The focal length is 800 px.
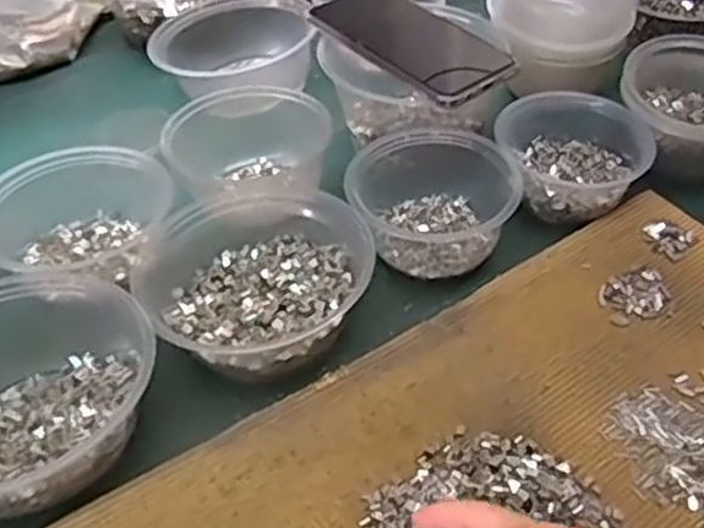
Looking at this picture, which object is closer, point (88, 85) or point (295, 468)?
point (295, 468)

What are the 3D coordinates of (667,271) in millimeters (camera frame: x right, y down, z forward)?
(215, 6, 521)

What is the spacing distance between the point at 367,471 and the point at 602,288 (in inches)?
7.75

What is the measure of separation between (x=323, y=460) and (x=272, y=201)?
7.63 inches

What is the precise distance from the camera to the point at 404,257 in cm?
54.4

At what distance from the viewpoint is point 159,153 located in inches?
22.24

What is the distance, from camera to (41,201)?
0.573 m

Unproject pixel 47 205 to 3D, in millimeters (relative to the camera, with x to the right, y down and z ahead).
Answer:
(-198, -40, 576)

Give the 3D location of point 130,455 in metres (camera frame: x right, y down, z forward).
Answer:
(-0.119, 0.105, 0.481)

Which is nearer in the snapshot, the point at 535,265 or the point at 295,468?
the point at 295,468

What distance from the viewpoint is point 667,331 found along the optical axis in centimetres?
48.6

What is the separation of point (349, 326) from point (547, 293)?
13.1 cm

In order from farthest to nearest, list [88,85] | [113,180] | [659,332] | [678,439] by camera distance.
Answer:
[88,85]
[113,180]
[659,332]
[678,439]

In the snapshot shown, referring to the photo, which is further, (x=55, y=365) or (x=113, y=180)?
(x=113, y=180)

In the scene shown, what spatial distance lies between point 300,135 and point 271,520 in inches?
12.31

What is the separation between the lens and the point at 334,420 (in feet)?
1.537

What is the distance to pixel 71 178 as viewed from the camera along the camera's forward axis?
570 mm

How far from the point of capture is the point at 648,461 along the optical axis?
1.395 ft

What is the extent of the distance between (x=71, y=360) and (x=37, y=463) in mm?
85

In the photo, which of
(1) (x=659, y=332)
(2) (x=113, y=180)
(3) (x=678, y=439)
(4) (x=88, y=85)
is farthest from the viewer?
(4) (x=88, y=85)

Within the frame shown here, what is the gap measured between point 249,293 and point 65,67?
37.0 cm

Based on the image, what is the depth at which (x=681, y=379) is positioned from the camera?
0.461 metres

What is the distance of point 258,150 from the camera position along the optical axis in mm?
651
